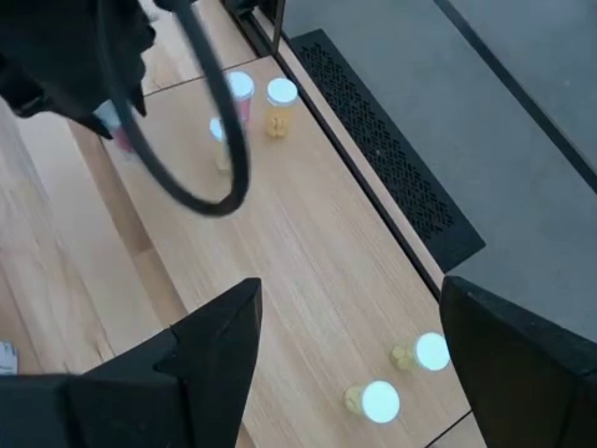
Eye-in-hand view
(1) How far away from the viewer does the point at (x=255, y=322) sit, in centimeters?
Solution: Depth: 9.6 cm.
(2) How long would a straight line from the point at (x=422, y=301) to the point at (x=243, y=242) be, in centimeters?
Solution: ~17.3 cm
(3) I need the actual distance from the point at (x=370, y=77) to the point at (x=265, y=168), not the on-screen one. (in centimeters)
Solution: 140.9 cm
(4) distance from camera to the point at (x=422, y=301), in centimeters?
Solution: That's 36.7 cm.
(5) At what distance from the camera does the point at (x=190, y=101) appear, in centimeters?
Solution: Roughly 41.4 cm.
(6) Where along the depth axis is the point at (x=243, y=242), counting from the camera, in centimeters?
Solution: It's 36.8 cm away.
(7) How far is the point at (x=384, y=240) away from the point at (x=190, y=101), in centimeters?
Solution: Looks like 24.0 cm.
